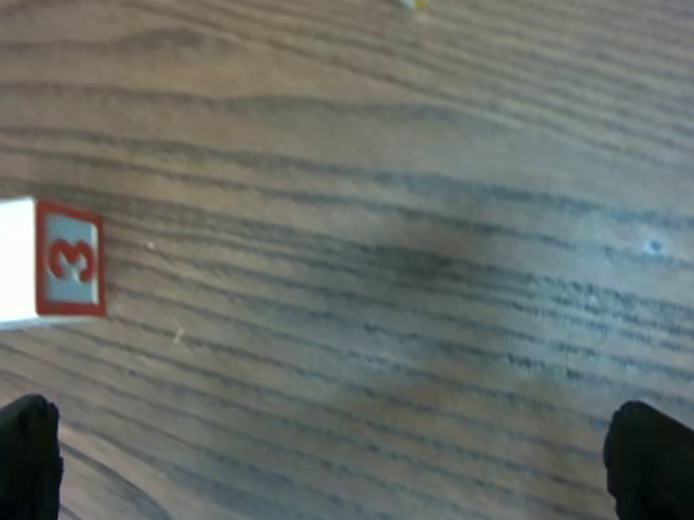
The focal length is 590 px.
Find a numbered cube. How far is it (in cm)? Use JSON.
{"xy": [15, 278], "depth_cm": 13.9}
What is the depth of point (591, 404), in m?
0.141
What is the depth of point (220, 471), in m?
0.153
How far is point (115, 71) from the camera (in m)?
0.180
